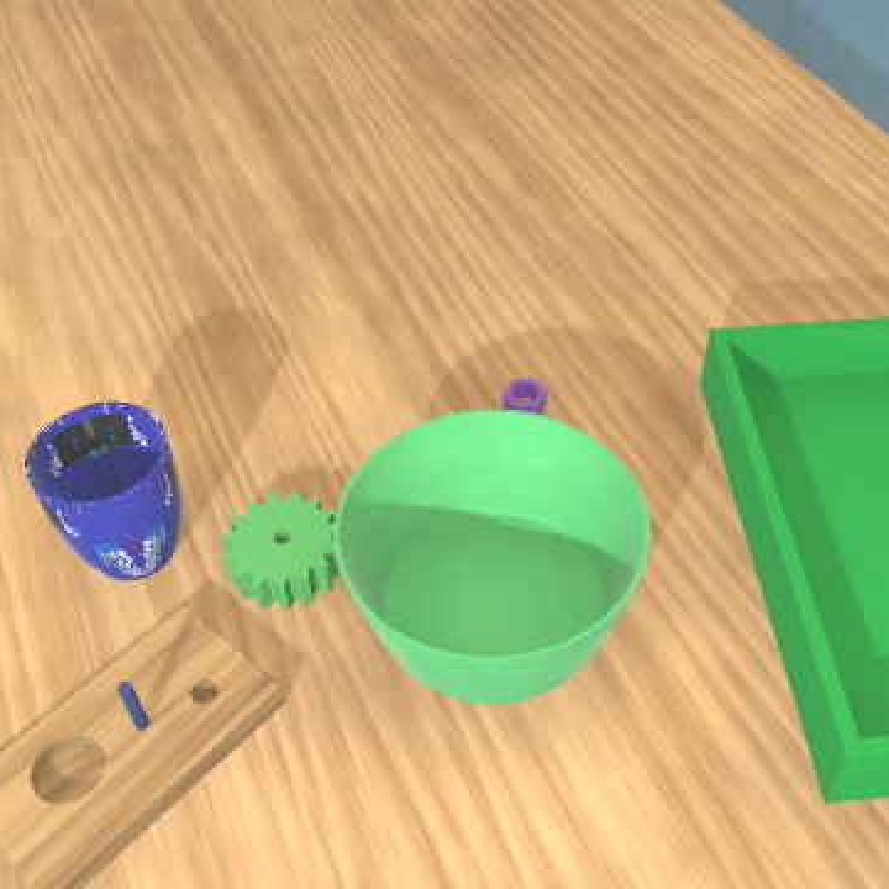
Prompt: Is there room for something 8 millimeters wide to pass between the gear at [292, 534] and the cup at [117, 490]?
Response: yes

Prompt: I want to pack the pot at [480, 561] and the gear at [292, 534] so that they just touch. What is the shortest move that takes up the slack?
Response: 12 millimeters

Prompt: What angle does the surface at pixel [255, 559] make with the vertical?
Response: 89 degrees

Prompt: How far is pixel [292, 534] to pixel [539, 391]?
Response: 121 millimeters

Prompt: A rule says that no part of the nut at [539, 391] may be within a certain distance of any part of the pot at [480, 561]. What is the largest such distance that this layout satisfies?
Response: 46 millimeters

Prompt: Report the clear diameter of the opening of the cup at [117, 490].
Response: 44 millimeters

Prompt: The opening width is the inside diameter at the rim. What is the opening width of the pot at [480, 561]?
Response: 101 millimeters

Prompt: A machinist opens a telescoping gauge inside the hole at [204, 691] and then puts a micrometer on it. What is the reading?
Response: 9 millimeters

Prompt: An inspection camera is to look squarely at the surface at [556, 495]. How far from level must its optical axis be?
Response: 15 degrees

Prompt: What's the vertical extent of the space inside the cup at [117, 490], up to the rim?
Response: 50 millimeters

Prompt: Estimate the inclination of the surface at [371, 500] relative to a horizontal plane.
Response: 77 degrees

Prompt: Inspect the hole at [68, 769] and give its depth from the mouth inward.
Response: 7 millimeters

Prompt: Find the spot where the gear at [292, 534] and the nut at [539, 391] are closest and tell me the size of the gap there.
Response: 90 millimeters

